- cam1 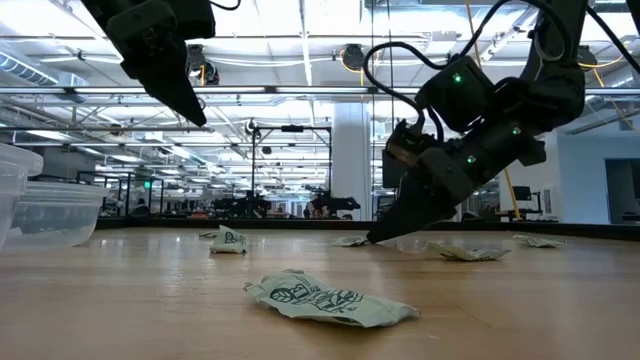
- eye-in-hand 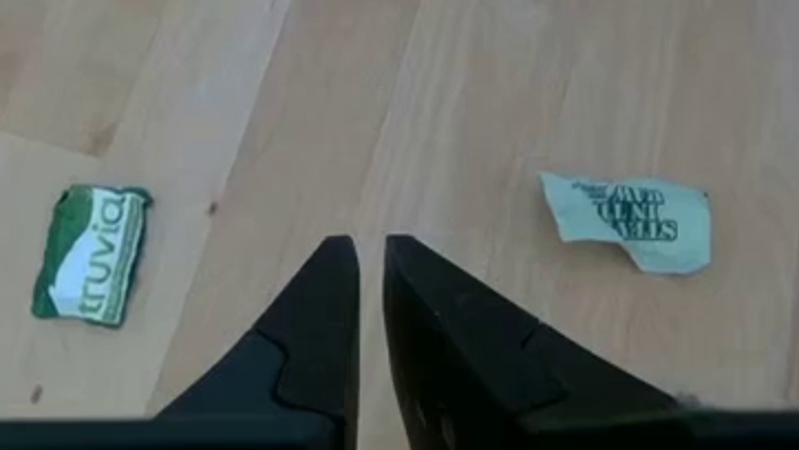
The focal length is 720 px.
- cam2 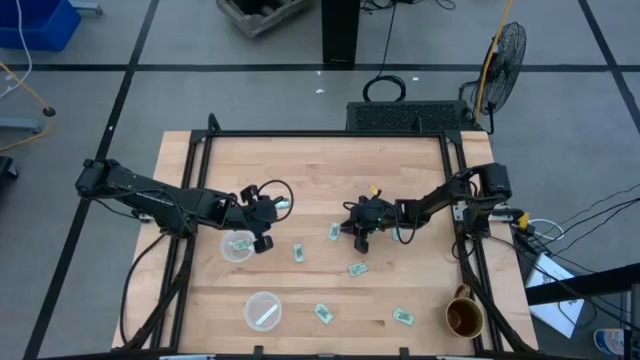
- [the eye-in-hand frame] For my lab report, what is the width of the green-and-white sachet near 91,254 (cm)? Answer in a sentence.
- In reality, the green-and-white sachet near 91,254 is 3.2 cm wide.
